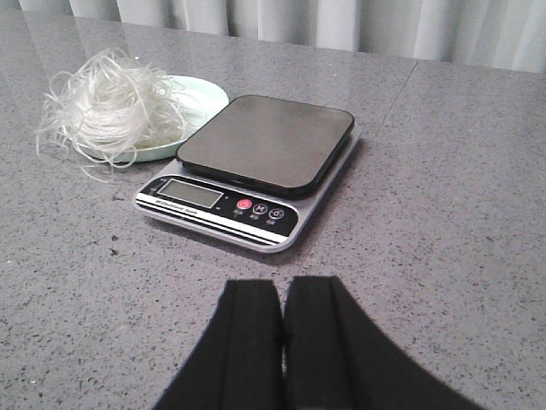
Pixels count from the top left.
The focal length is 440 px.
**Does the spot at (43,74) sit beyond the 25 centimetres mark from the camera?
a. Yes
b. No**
a.

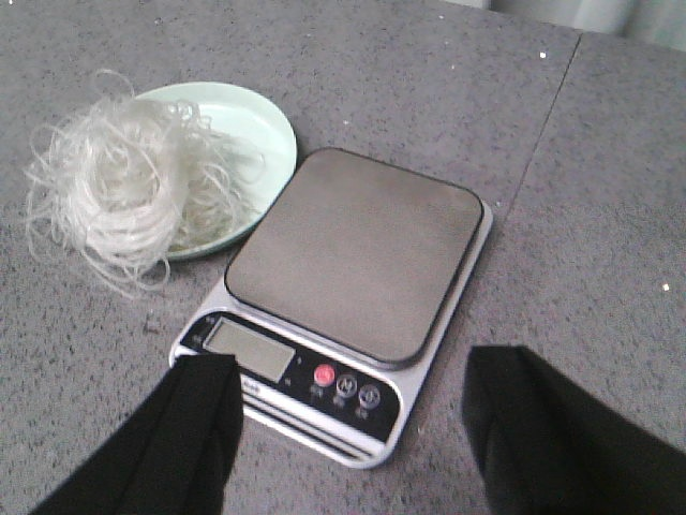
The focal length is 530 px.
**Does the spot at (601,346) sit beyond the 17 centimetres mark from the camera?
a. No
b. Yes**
b.

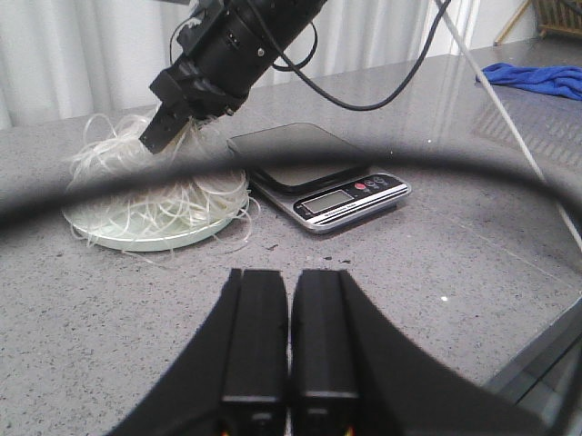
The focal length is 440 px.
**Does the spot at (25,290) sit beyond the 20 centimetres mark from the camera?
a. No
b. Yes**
b.

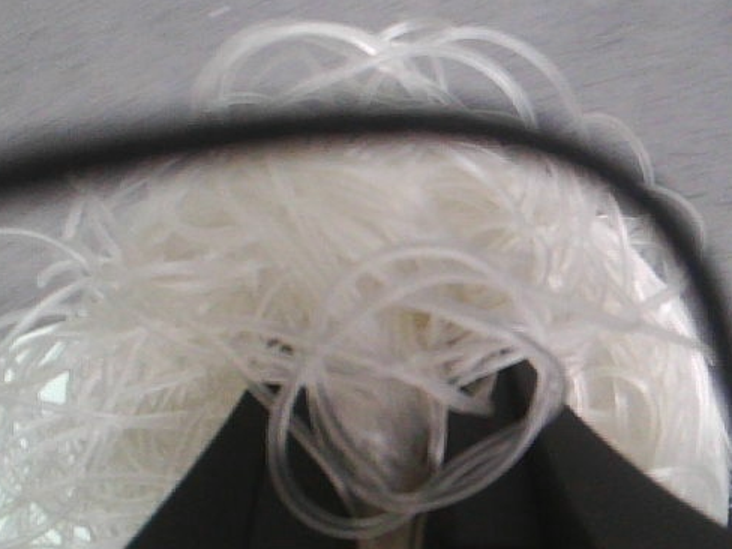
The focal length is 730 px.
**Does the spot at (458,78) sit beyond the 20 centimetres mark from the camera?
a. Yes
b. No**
a.

